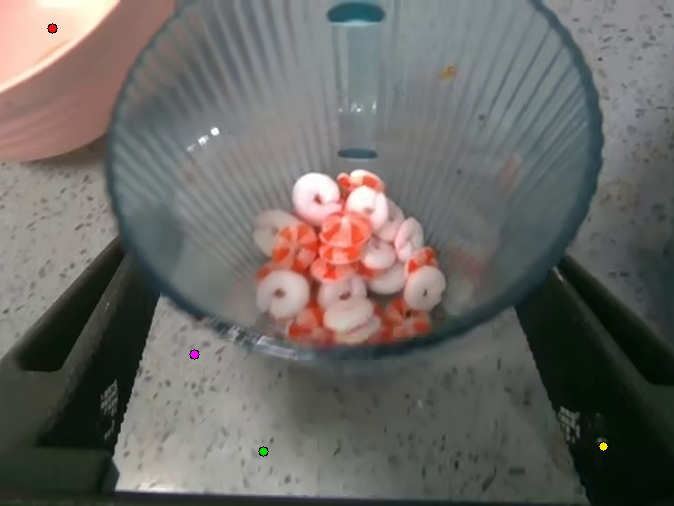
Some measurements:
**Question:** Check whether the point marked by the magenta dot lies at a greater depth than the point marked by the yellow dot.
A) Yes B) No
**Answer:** A

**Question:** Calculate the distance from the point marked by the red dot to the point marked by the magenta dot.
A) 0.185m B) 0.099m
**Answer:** A

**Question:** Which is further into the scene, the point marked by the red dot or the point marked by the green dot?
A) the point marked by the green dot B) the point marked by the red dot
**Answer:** B

